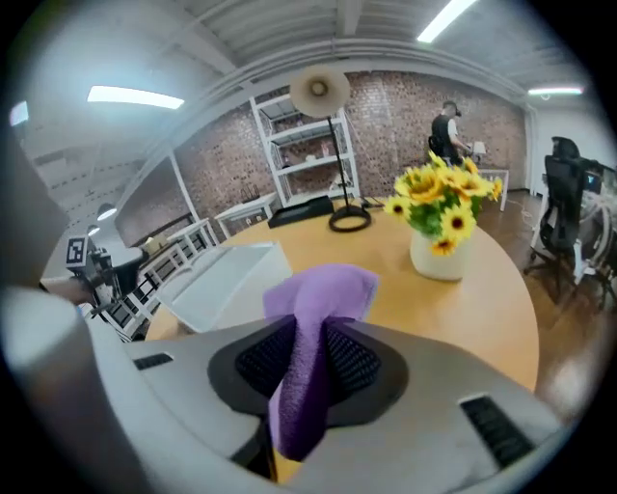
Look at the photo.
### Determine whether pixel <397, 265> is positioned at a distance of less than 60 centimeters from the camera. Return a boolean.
true

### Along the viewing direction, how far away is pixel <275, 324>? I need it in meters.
Close to 0.084 meters.

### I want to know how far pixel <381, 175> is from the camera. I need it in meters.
I'd estimate 2.112 meters.

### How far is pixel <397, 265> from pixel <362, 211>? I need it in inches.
That's roughly 11.2 inches.

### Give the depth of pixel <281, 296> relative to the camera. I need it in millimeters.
Maybe 117 millimeters.

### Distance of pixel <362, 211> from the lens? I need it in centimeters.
About 47.8 centimeters from the camera.

